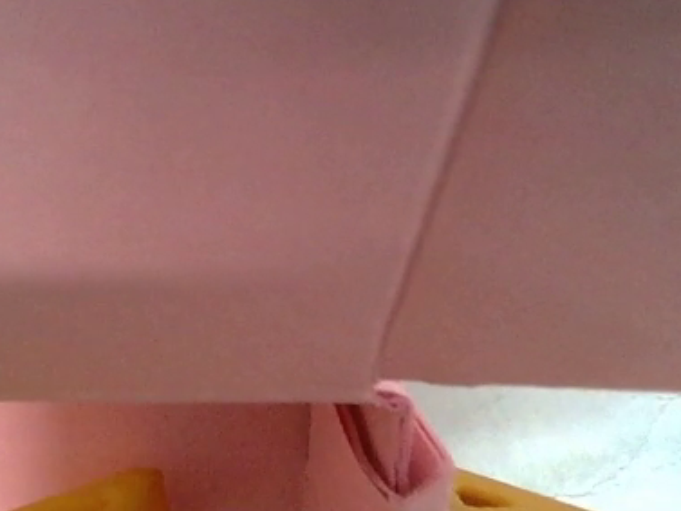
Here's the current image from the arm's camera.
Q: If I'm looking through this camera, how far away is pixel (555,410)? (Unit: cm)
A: 12.4 cm
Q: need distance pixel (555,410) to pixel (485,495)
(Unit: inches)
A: 1.8 in
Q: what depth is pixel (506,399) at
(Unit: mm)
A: 121 mm
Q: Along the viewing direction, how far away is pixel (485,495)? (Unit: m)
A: 0.083 m
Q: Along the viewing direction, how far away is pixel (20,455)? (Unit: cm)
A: 10.1 cm
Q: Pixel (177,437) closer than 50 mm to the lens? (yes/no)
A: no
